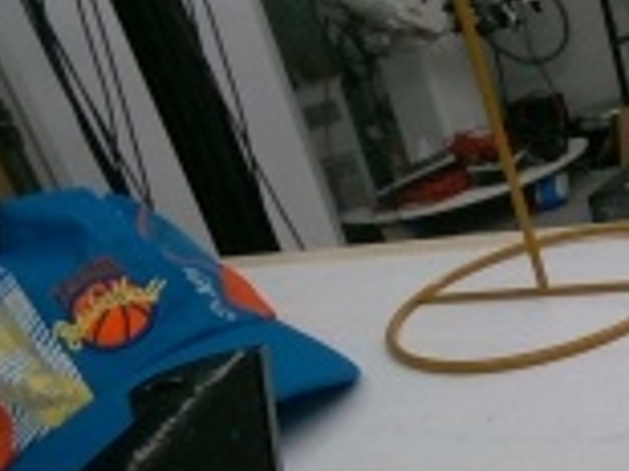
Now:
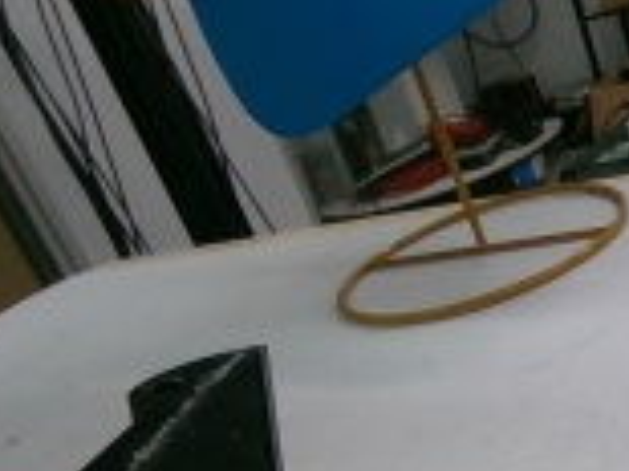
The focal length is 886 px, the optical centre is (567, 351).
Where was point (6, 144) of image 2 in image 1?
[32, 133]
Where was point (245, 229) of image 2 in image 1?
[271, 240]
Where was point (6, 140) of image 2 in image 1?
[32, 129]
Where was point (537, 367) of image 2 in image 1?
[619, 439]
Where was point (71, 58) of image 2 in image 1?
[104, 53]
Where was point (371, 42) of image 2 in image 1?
moved
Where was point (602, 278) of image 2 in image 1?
out of view
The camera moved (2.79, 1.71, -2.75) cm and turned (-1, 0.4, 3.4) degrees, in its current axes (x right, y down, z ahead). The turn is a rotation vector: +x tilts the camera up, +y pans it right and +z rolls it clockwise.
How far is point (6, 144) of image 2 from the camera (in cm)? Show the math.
Match in image 1: (32, 133)
Lens distortion: too large to triangulate
Depth by eye: about 220.0 cm
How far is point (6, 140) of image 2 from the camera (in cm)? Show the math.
Match in image 1: (32, 129)
Lens distortion: too large to triangulate
Depth by eye: about 219.3 cm
